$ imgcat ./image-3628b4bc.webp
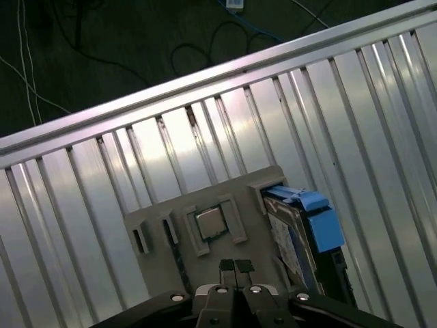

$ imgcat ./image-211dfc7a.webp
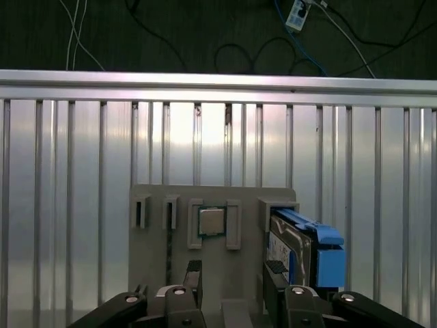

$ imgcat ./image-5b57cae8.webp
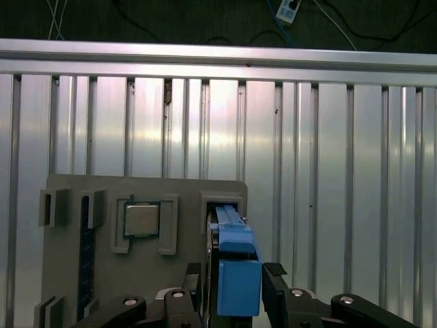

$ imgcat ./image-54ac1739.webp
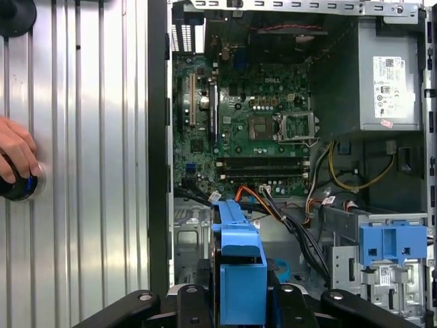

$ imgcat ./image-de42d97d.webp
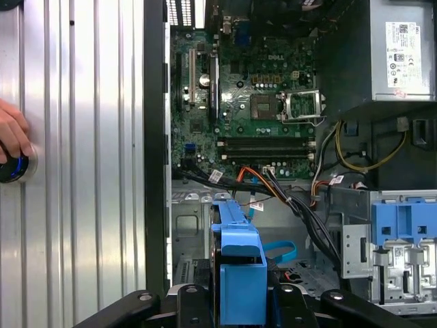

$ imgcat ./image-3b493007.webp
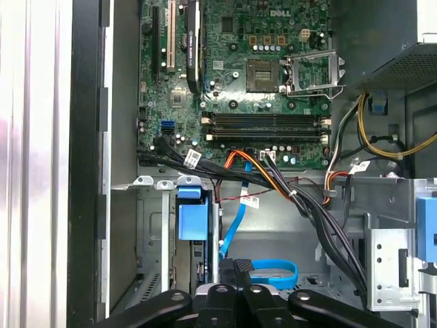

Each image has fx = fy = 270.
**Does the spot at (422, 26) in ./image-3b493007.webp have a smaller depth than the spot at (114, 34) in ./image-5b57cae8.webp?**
yes

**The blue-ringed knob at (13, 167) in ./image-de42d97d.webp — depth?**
16 inches

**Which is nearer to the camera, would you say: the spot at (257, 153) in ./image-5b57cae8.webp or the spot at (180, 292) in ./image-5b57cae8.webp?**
the spot at (180, 292) in ./image-5b57cae8.webp

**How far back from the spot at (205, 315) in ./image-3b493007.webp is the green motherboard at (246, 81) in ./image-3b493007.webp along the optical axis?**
10 inches

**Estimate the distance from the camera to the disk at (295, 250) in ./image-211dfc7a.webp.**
9 inches

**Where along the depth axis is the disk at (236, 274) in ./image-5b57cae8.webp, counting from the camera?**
5 inches

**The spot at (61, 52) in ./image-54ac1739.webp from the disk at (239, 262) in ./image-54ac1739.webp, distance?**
20 inches

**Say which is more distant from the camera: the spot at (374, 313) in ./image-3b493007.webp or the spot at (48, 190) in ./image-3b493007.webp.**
the spot at (48, 190) in ./image-3b493007.webp

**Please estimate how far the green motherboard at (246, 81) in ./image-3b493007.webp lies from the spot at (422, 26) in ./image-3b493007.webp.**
7 inches

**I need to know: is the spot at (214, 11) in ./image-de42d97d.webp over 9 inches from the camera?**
yes

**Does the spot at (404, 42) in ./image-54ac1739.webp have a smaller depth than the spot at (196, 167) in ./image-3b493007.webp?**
no

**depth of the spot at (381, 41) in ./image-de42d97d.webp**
12 inches

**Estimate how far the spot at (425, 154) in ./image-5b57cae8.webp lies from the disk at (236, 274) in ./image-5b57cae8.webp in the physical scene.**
11 inches

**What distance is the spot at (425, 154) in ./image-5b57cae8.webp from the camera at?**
12 inches

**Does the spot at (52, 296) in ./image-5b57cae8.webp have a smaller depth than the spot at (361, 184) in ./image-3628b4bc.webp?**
yes

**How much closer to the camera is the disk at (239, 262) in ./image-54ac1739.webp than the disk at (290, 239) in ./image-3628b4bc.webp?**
5 inches

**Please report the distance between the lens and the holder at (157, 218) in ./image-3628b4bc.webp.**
13 inches

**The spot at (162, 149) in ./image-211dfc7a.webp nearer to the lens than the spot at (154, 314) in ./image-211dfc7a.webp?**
no

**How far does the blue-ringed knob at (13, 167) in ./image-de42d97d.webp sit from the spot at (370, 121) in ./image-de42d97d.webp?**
22 inches

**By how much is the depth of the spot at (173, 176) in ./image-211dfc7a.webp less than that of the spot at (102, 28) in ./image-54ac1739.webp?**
5 inches

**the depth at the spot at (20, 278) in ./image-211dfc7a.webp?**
13 inches

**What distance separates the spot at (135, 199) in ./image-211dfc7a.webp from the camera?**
12 inches

